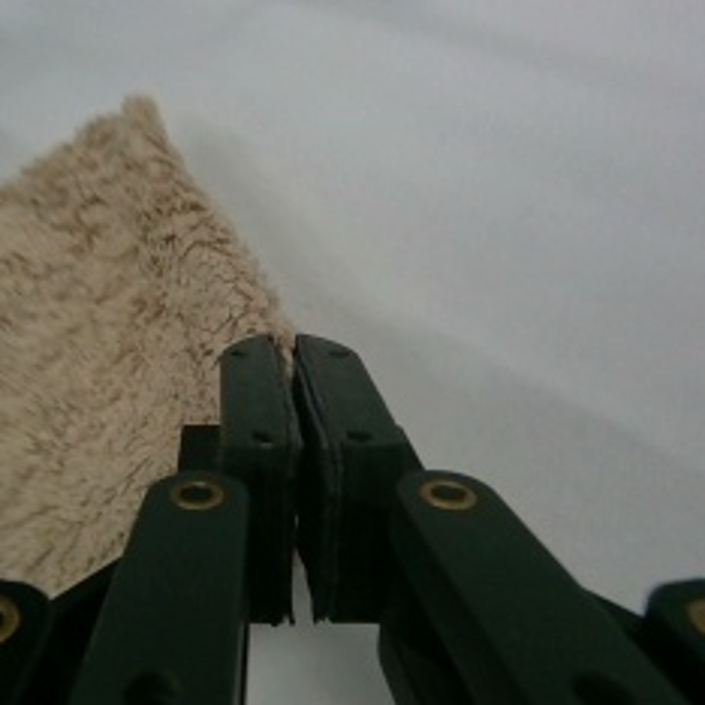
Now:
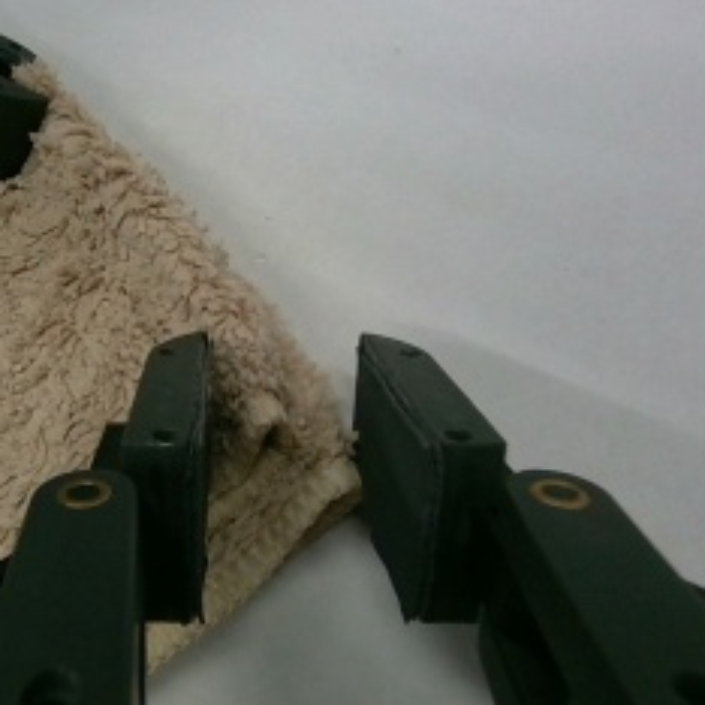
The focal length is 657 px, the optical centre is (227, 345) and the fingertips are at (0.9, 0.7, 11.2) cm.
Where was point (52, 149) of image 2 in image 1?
[134, 166]
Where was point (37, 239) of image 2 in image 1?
[115, 264]
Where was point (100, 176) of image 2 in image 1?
[177, 205]
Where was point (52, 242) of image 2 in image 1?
[128, 268]
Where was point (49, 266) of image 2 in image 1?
[124, 293]
